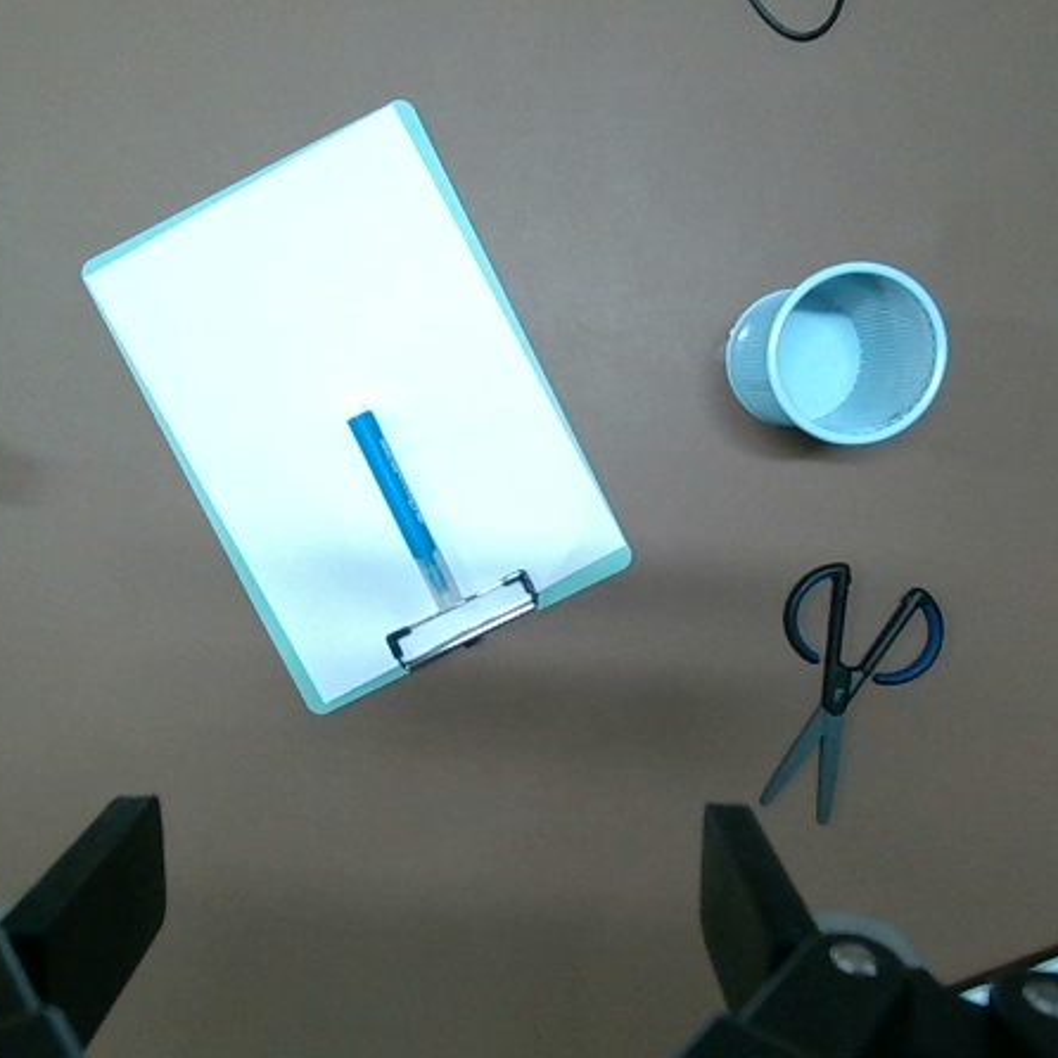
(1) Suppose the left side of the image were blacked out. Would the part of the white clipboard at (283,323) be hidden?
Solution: Yes.
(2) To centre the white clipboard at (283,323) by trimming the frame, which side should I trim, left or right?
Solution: Right.
